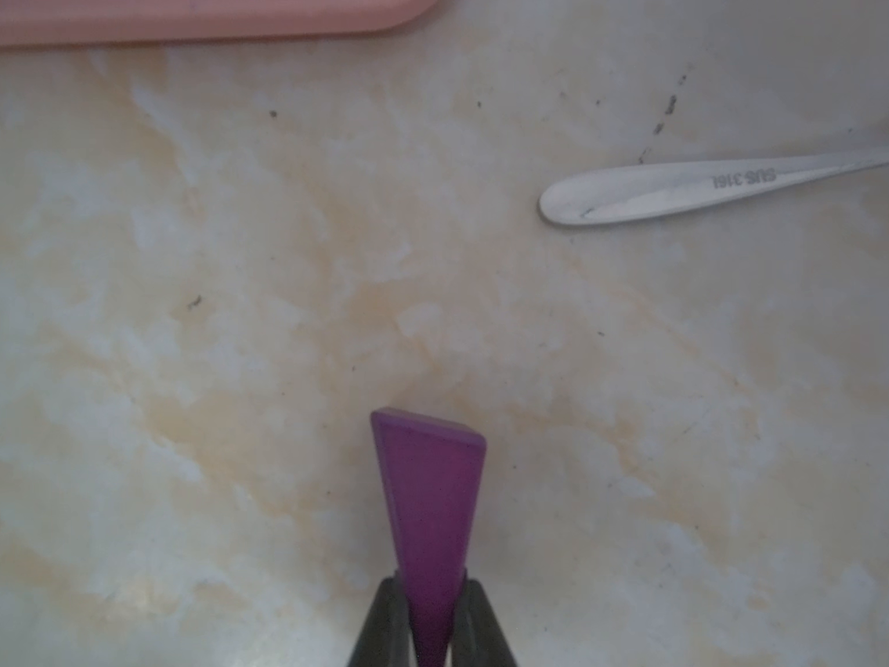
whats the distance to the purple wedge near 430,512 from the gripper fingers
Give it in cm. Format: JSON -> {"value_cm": 2.2}
